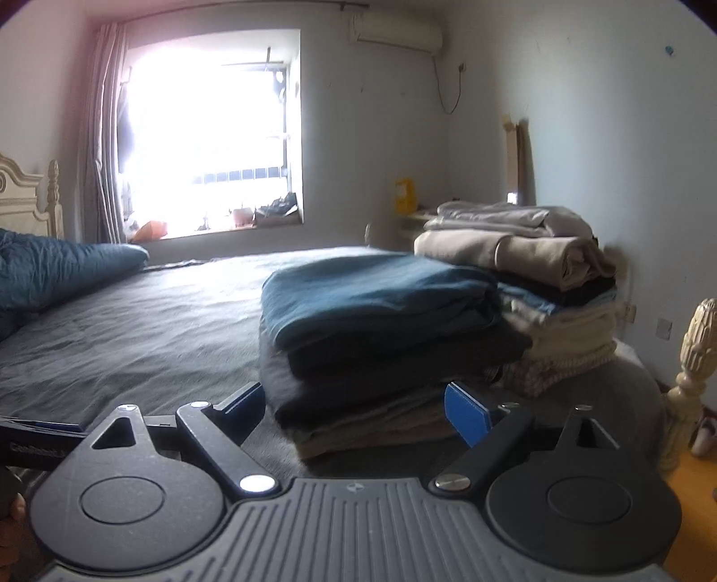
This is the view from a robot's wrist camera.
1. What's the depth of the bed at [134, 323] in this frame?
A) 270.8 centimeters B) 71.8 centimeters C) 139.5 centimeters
B
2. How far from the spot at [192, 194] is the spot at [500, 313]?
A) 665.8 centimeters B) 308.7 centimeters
B
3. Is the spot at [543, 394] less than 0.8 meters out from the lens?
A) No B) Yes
B
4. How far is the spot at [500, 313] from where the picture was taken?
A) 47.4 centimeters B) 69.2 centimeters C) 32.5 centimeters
C
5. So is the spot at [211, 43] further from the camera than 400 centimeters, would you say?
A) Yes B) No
B
